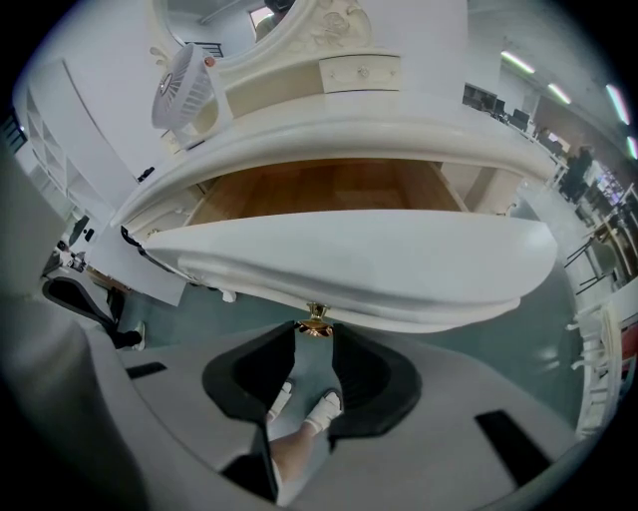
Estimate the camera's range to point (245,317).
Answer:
80.5 cm
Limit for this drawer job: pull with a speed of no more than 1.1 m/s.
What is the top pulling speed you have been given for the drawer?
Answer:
1.1 m/s
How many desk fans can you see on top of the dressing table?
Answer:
There is one fan on the dressing table.
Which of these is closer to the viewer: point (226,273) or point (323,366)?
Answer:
point (226,273)
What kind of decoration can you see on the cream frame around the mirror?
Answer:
The frame has a raised, carved floral design.
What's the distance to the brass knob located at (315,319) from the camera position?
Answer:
11.0 cm
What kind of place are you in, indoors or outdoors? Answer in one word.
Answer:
Indoors
